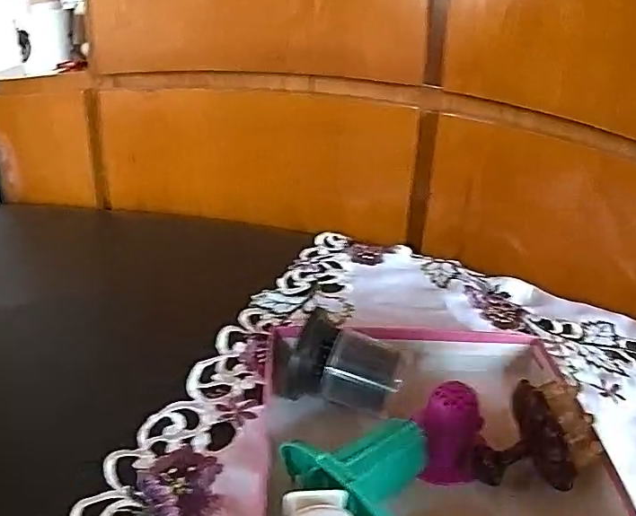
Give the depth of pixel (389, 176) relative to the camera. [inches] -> 22.3
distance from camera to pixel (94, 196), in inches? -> 26.7
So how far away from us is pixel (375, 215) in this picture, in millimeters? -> 589
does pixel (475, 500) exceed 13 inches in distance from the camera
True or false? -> false
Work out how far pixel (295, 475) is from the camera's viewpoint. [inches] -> 10.2
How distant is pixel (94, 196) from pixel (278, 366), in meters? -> 0.473
